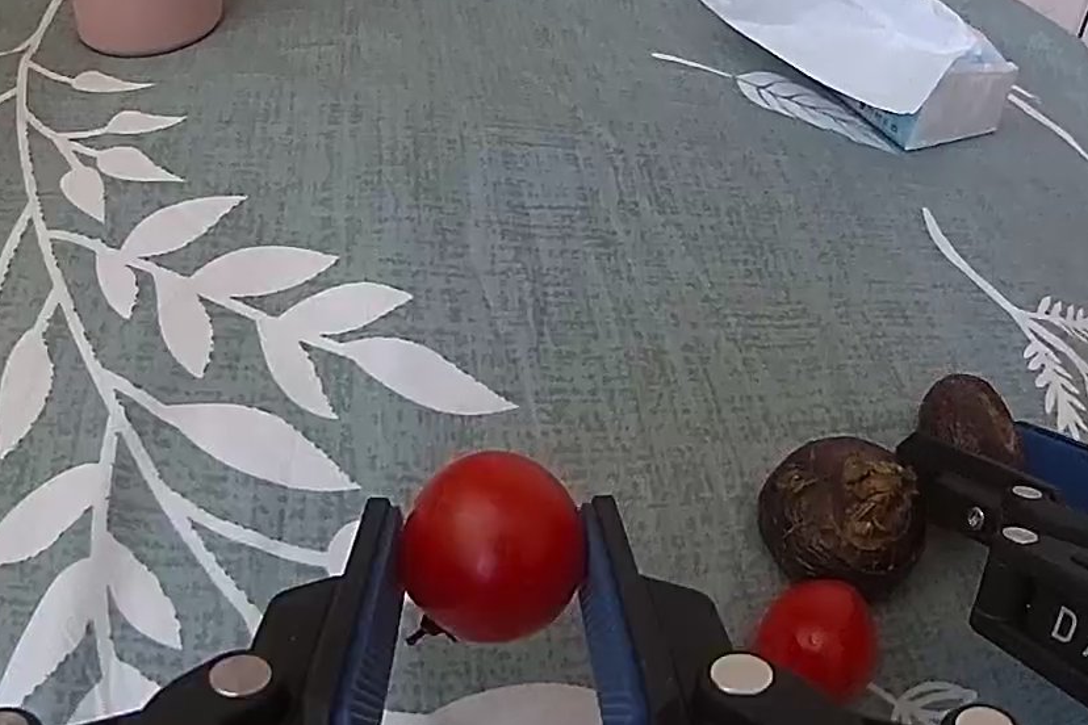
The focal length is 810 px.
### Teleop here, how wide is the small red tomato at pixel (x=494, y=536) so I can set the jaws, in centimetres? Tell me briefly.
That'd be about 2.6 cm.

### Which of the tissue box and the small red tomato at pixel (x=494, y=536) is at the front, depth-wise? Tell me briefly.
That's the small red tomato.

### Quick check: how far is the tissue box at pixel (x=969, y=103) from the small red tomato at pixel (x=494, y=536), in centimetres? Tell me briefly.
They're about 32.4 cm apart.

